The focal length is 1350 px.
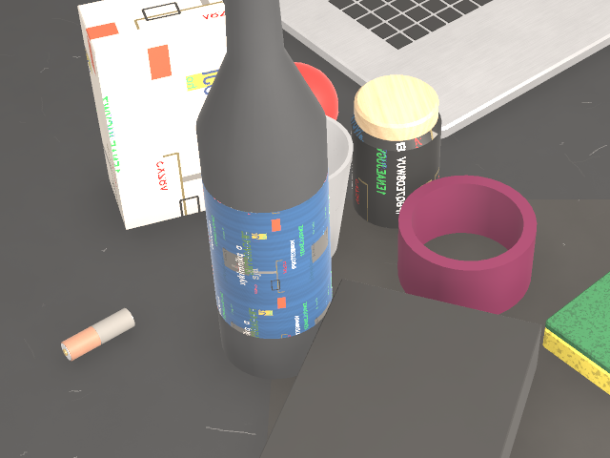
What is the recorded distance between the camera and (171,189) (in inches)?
38.52

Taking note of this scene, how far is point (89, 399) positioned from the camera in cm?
87.9

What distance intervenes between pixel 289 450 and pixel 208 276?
0.201 metres

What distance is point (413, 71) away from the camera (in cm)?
109.7

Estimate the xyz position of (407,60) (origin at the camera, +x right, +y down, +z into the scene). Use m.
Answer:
(0.084, -0.138, 1.107)

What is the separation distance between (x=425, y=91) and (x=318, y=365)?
8.66 inches

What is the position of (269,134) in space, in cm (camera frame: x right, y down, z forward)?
(-2.0, -5.3, 74.8)

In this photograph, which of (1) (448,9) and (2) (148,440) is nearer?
(2) (148,440)

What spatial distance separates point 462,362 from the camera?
833 millimetres

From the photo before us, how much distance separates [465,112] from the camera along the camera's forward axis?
1.057m

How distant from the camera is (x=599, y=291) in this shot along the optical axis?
89.5 cm

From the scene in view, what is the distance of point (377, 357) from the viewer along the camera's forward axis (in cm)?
83.8

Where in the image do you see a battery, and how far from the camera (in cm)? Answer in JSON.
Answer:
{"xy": [97, 334], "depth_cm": 90.2}

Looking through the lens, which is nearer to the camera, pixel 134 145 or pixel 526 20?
pixel 134 145

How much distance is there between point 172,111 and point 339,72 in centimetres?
22.8

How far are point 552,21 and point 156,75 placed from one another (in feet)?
1.290

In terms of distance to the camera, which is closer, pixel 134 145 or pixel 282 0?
pixel 134 145

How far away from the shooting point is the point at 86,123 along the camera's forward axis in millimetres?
1082
